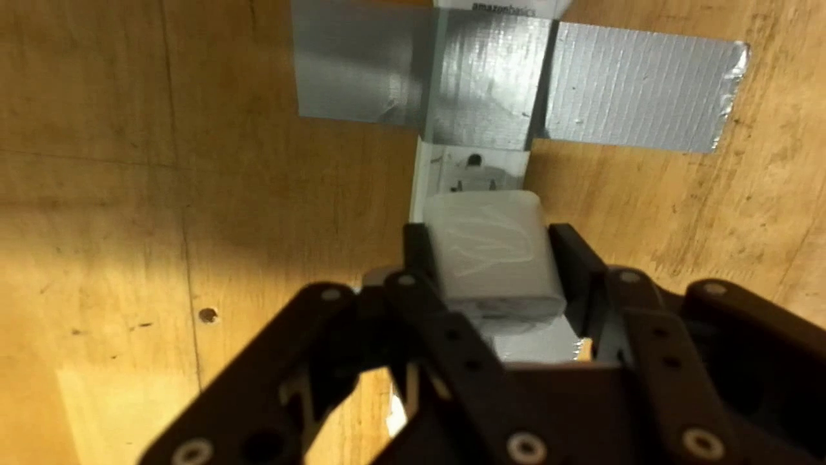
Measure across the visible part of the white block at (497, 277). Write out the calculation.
Actual span ≈ 5.2 cm
Opposite edges: (477, 190), (511, 335)
Span in the image = √((511 − 477)² + (335 − 190)²) = 149 px
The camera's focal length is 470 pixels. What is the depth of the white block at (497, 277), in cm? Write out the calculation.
Depth = focal length × actual span / span in the image = 470 × 5.2 / 149 = 16.4 cm
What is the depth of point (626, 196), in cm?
22.6
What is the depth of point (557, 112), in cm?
20.7
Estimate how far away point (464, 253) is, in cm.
15.4
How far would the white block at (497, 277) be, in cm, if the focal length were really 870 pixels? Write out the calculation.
Depth = focal length × actual span / span in the image = 870 × 5.2 / 149 = 30.4 cm
